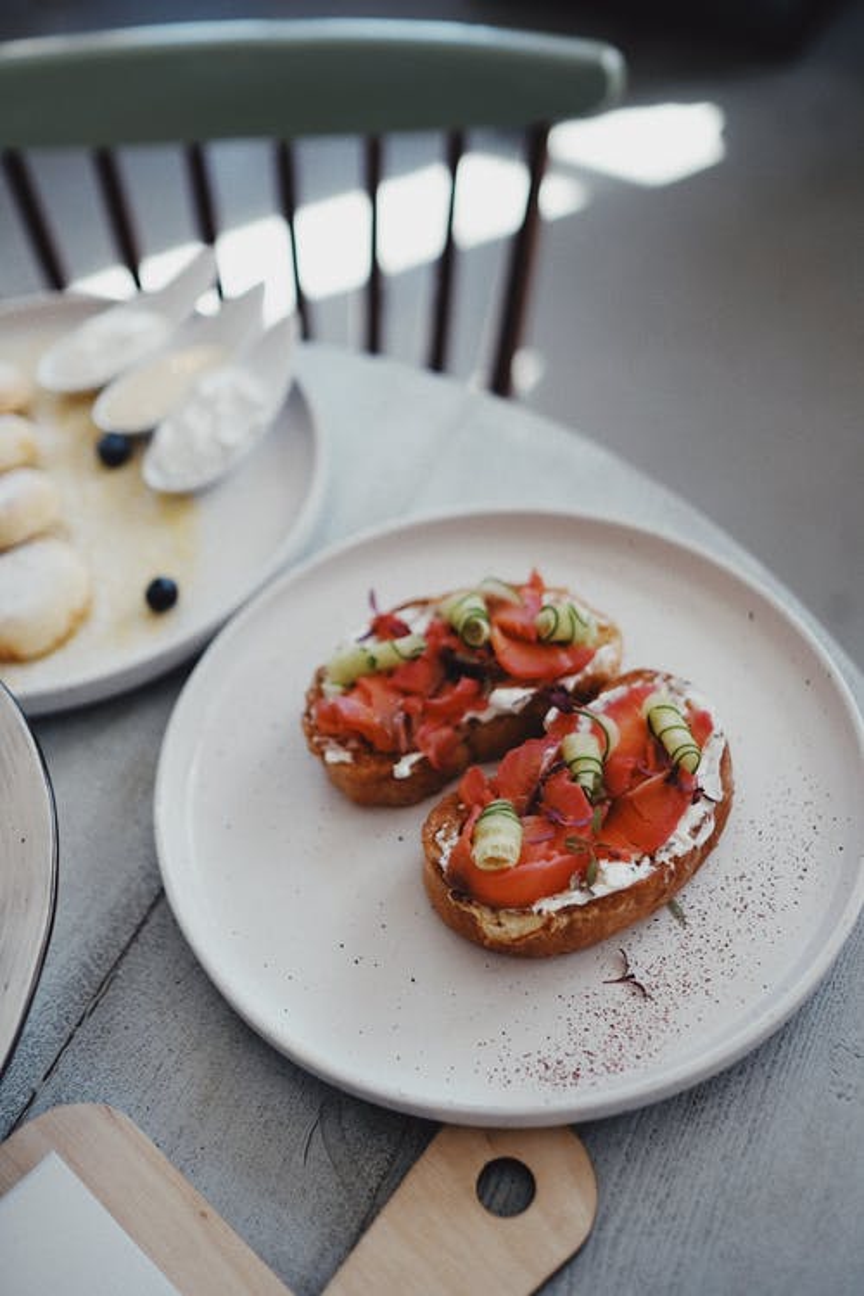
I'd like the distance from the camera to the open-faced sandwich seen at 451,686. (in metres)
0.636 metres
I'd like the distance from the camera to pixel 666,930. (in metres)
0.582 metres
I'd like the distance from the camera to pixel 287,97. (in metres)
0.809 metres
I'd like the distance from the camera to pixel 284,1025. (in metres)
0.572 metres
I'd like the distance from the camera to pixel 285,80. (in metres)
0.805 metres
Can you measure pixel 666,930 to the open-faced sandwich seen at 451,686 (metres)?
0.122 metres
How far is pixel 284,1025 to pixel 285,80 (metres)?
0.457 metres
